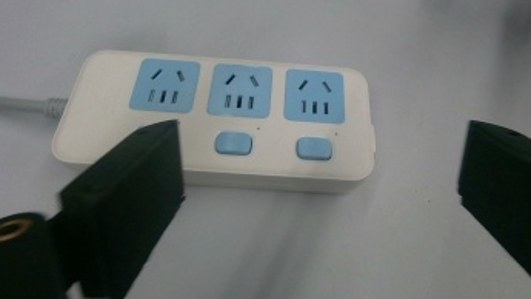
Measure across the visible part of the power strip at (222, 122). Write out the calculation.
Real size ≈ 16.7 cm
Edge pixels: (66, 110), (373, 134)
Size in pixels = √((373 - 66)² + (134 - 110)²) = 308 px
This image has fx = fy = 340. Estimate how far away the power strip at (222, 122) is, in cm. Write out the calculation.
Depth = focal length × real size / size in pixels = 340 × 16.7 / 308 = 18.4 cm
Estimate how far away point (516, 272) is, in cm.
18.3
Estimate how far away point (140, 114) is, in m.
0.180
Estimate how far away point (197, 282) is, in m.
0.170
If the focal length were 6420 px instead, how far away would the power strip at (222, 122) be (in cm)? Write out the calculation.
Depth = focal length × real size / size in pixels = 6420 × 16.7 / 308 = 348.1 cm
